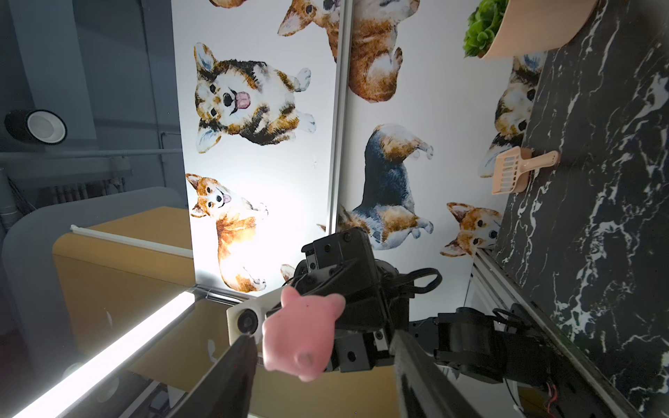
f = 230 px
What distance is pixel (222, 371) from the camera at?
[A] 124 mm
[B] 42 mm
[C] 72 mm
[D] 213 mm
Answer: C
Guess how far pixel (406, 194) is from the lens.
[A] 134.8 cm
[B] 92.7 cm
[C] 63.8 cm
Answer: C
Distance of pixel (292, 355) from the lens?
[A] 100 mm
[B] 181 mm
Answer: A
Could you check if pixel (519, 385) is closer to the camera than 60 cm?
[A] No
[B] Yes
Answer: B
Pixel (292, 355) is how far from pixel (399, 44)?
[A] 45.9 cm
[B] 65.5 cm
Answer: B
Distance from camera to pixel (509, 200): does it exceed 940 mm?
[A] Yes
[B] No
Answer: B
